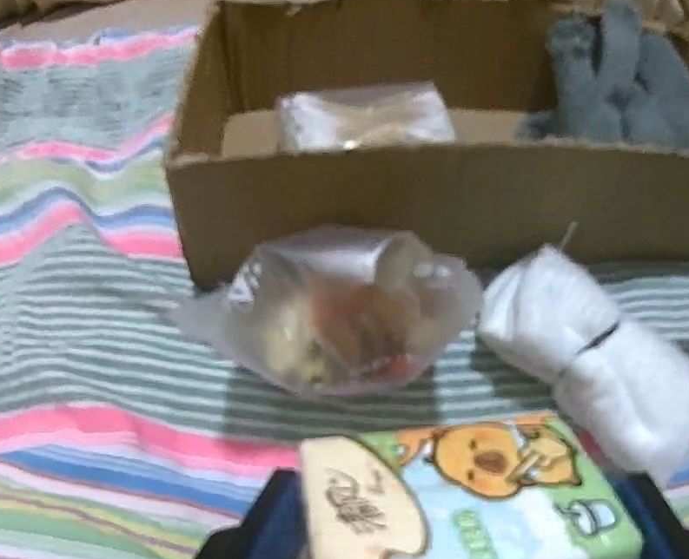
Pixel 251,478 appears at a camera distance of 6.4 inches.
Ranking pixel 105,378 and pixel 228,313 by depth, the farther comes out as pixel 105,378.
Measured from the camera, the closer of pixel 152,87 and pixel 486,532 is pixel 486,532.
By my estimate, pixel 646,529 is 3.2 inches from the camera.
